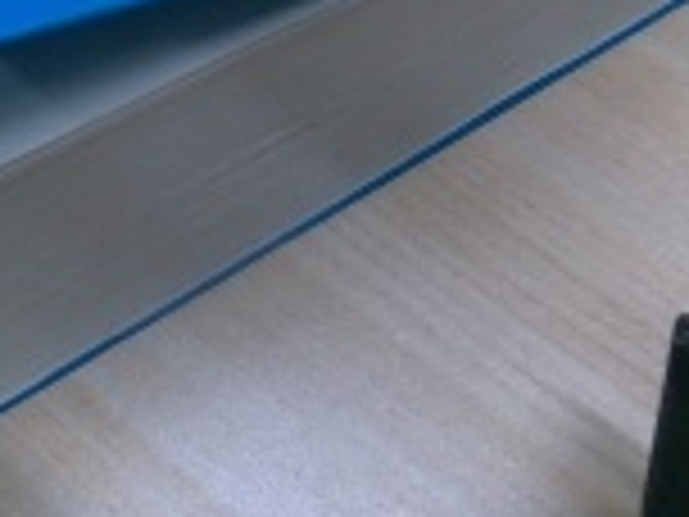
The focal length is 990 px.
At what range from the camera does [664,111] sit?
0.139m

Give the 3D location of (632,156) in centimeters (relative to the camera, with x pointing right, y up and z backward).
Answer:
(3.5, 1.3, -13.4)

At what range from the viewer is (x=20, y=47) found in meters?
0.083

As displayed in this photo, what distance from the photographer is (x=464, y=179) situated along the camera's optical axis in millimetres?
128

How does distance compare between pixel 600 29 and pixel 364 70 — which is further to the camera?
pixel 600 29

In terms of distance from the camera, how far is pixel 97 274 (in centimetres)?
9.7

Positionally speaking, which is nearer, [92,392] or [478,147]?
[92,392]

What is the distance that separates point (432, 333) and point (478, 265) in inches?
0.44

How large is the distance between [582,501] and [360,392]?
0.083ft

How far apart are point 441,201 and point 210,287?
0.031 m

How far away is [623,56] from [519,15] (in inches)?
1.13

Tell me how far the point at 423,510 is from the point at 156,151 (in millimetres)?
46

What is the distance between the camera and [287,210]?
0.378 ft

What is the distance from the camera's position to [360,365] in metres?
0.112

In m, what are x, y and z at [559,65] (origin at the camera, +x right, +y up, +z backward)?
(0.027, 0.025, -0.137)

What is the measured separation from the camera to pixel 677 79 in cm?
14.2

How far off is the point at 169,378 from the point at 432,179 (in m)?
0.042

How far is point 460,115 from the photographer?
128mm

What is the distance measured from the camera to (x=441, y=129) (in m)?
0.127

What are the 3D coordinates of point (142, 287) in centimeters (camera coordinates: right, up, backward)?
(-2.2, -0.3, -10.5)
